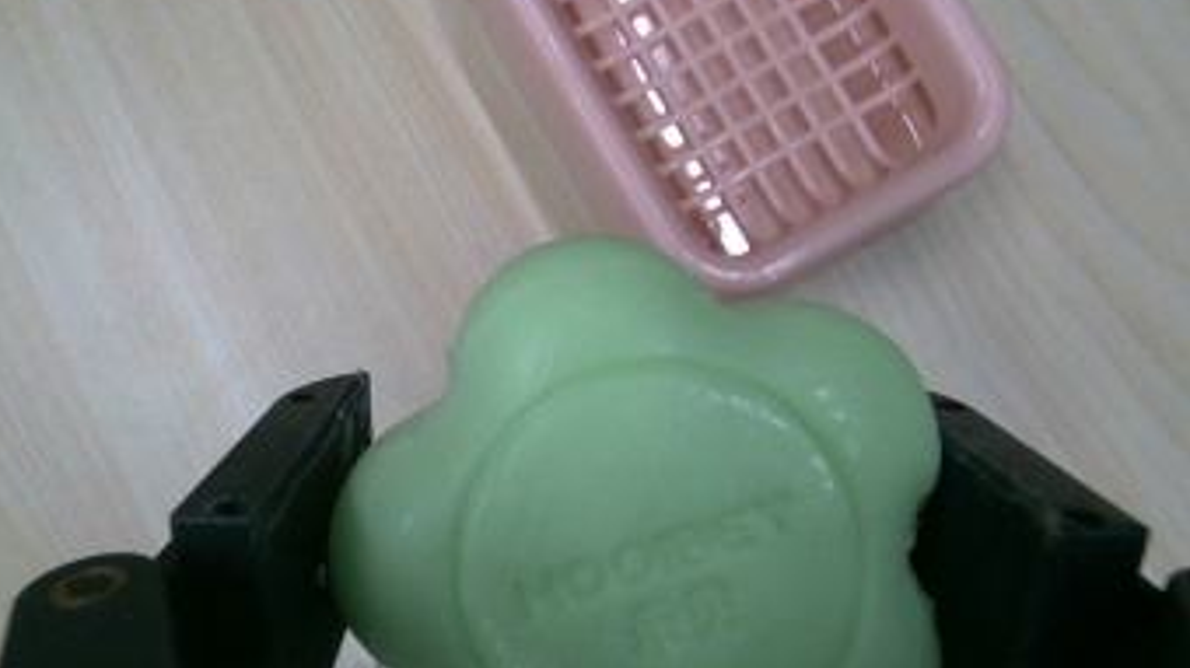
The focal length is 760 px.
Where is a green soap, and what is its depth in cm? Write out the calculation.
Position in the image: (624, 529)
Opposite edges: (337, 512), (915, 512)
Apparent size = 915 − 337 = 578 px
Real size ≈ 5.6 cm
Depth = focal length × real size ÷ apparent size = 760 × 5.6 ÷ 578 = 7.4 cm
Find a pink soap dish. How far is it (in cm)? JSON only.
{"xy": [764, 85], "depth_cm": 18.1}
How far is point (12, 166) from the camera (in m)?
0.20
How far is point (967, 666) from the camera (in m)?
0.07
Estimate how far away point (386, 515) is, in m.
0.07
